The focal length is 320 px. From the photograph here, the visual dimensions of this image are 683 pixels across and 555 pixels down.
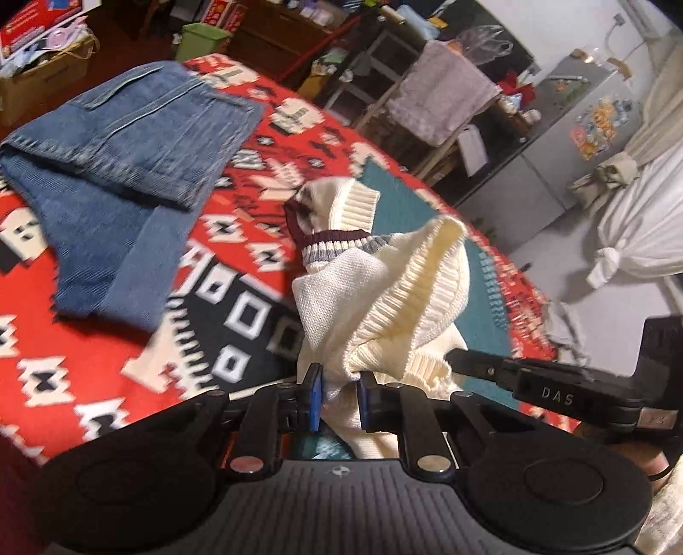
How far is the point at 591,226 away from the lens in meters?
1.368

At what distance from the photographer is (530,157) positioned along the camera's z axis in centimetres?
133.1

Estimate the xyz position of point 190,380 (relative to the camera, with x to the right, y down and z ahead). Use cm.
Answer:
(-8.9, 4.8, 16.8)

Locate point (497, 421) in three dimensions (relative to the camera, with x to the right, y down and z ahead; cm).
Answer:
(4.6, 3.6, 8.0)

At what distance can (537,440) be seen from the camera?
0.201 feet

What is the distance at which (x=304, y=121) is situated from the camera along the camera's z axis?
0.414 meters

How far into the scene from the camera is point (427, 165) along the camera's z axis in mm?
1230

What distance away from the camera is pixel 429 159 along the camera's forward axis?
1.248 metres

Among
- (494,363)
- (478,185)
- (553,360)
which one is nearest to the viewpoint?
(494,363)

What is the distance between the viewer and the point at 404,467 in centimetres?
6.1

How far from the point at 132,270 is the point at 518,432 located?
0.188m

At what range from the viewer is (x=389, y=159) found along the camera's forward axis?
1.685ft

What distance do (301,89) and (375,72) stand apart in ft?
1.462

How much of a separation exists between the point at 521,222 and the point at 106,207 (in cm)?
196.4

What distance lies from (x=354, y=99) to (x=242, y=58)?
28.00 inches

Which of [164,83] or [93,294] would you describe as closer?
[93,294]

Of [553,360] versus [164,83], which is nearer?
[164,83]

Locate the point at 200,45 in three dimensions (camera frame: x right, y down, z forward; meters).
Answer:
(-0.693, -1.244, 1.076)

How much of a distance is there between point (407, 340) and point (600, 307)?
164.5 centimetres

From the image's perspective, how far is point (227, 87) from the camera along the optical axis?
0.351m

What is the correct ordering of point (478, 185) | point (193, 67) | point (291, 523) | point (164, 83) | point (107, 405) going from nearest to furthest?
point (291, 523) → point (107, 405) → point (164, 83) → point (193, 67) → point (478, 185)

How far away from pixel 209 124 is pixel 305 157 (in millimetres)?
139

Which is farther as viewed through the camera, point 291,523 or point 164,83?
point 164,83
